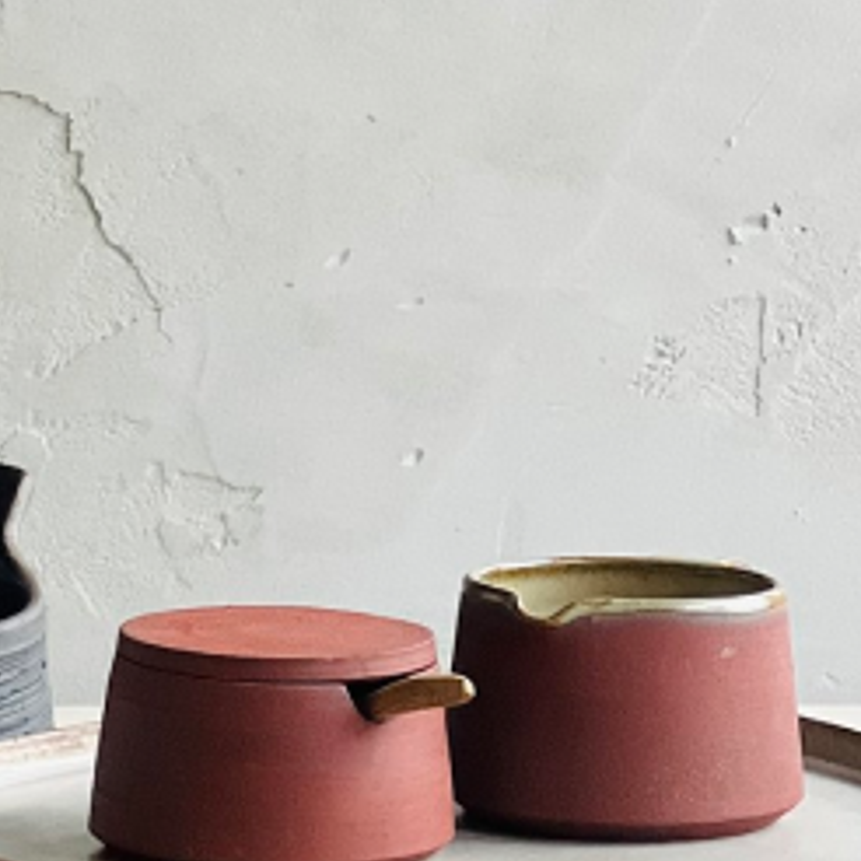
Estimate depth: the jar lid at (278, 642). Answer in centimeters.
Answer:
120.7
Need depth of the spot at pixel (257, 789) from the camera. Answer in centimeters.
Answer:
119.7
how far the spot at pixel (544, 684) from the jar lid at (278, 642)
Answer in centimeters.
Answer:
8.9
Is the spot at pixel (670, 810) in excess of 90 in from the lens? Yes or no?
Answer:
No
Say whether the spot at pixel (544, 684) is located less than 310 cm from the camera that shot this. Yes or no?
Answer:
Yes
